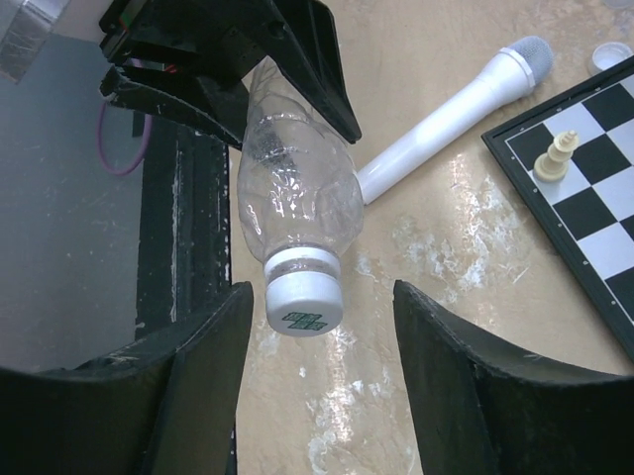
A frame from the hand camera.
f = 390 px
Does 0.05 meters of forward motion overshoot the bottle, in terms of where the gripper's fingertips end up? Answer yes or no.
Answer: Yes.
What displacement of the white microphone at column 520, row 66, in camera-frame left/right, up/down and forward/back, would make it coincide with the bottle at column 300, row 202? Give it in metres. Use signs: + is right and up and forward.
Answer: [-0.181, -0.138, -0.177]
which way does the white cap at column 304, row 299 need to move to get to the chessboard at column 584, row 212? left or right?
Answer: right
